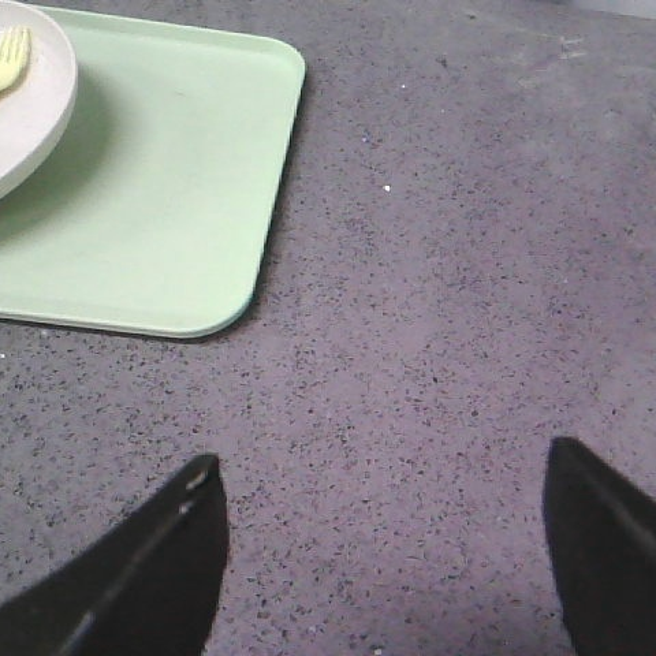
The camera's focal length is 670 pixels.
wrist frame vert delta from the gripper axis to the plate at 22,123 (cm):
up: 3.2
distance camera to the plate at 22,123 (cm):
43.3
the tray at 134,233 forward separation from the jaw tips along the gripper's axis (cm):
28.1
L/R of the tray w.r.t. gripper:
left
